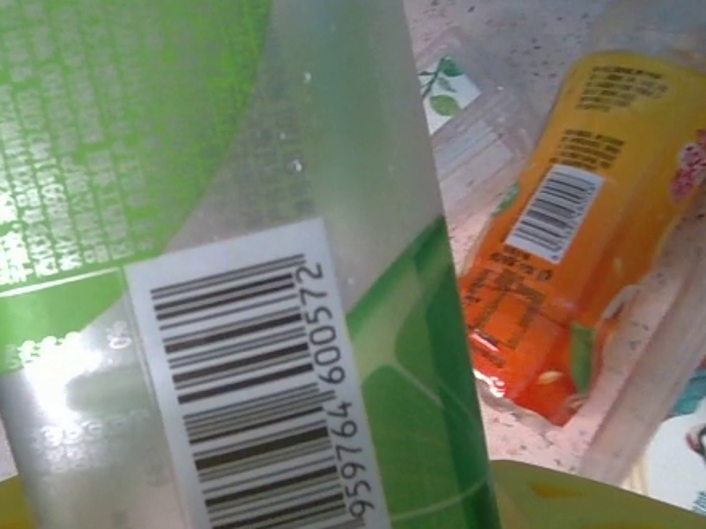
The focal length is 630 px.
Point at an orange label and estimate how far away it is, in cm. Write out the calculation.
Position in the image: (639, 124)
Edges: (487, 384), (676, 66)
Size in the image = √((676 - 487)² + (384 - 66)²) = 370 px
Actual size ≈ 12.0 cm
Depth = focal length · actual size / size in the image = 630 · 12.0 / 370 = 20.4 cm
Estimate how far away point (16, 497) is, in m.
0.076
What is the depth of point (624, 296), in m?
0.205
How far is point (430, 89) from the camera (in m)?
0.249
